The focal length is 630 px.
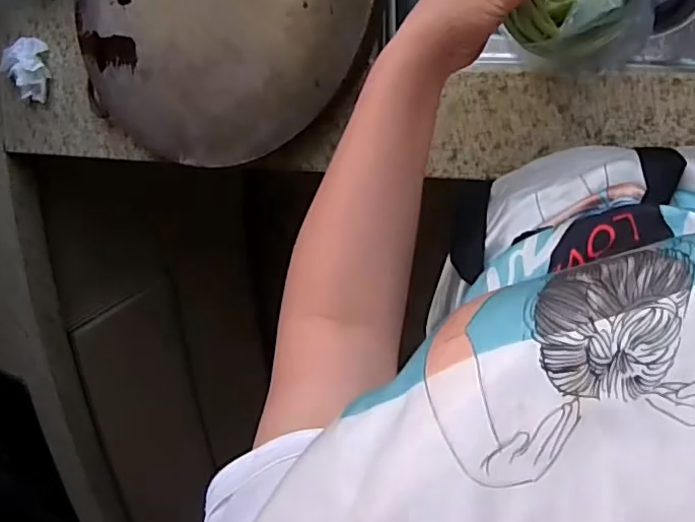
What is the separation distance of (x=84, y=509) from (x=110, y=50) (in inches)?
32.89

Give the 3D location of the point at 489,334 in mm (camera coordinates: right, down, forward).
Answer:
(55, 30, 241)

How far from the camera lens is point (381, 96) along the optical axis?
39.9cm

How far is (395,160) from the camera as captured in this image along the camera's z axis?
408 millimetres

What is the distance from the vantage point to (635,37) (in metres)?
0.460

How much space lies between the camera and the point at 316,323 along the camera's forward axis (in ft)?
1.318

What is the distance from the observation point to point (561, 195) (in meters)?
0.399

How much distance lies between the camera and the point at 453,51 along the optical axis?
39.2 cm

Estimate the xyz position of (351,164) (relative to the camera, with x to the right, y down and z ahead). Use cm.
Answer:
(0.2, -6.2, 40.6)

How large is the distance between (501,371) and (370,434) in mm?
57

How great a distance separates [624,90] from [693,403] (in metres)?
0.361

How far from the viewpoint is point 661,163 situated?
379 millimetres

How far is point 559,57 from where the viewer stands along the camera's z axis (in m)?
0.482

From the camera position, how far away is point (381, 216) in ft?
1.345

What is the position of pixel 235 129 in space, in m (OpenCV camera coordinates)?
(-0.111, -0.122, 0.590)
